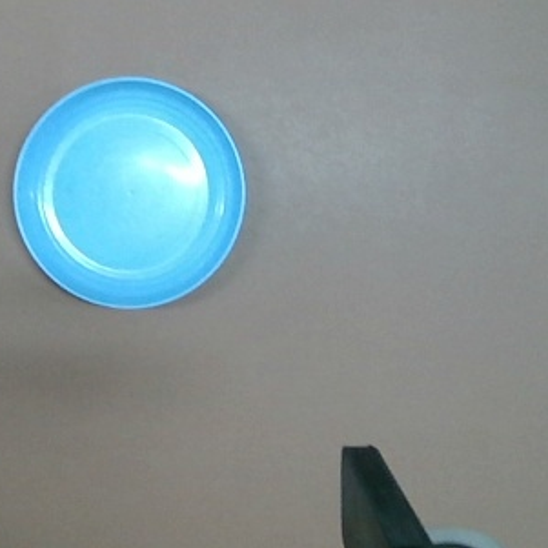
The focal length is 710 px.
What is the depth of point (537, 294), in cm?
63.1
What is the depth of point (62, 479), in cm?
62.5
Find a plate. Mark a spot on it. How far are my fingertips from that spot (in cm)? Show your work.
Where the fingertips would meet: pixel (134, 461), depth: about 16.4 cm
Plate: pixel (130, 175), depth: about 61.8 cm
Ahead = object depth - fingertip depth = 61.8 - 16.4 = 45.4 cm
Right of the fingertips: about -3.4 cm
Down from the fingertips: about -8.5 cm
Straight-line distance = sqrt(ahead^2 + right^2 + down^2) = sqrt(45.4^2 + (-3.4)^2 + (-8.5)^2) = 46.3 cm
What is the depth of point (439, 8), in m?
0.629
